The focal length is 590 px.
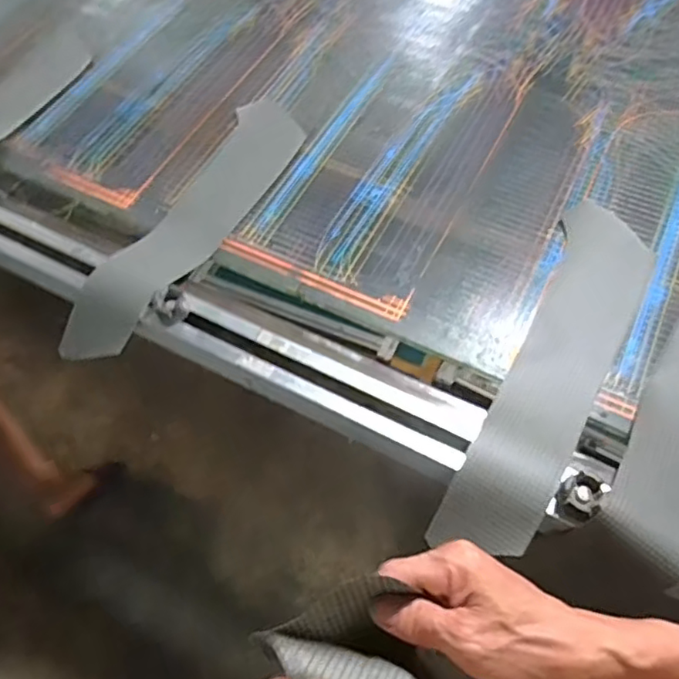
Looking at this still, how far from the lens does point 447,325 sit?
63.9cm

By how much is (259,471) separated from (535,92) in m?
0.888

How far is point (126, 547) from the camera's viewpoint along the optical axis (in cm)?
121.4

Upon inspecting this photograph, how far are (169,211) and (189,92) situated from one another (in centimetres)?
22.2

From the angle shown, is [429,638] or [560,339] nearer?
[429,638]

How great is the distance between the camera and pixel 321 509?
1.251 metres

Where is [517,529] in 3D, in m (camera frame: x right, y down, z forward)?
(0.156, 0.167, 0.516)

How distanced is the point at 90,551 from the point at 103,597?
0.310 ft

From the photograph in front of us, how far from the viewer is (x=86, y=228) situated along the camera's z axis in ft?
2.354

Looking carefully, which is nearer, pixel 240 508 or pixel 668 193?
pixel 668 193

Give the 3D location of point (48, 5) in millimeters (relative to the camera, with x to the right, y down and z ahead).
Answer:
(-471, -541, 953)

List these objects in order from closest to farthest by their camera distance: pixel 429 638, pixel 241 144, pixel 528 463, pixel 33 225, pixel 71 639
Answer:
pixel 429 638, pixel 528 463, pixel 33 225, pixel 241 144, pixel 71 639

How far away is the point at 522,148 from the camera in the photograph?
0.769 meters

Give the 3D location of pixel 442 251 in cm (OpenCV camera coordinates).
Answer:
(12.1, -10.4, 69.1)

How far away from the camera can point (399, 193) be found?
73.3 centimetres

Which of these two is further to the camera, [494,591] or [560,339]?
[560,339]

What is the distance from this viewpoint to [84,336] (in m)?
0.635

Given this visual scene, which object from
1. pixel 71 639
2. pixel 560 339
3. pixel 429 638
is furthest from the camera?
pixel 71 639

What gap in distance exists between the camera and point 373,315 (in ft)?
2.138

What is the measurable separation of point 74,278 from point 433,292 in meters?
0.402

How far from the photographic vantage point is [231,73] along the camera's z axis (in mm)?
857

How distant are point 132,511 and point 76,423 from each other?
273 millimetres

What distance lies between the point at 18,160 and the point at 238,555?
33.15 inches
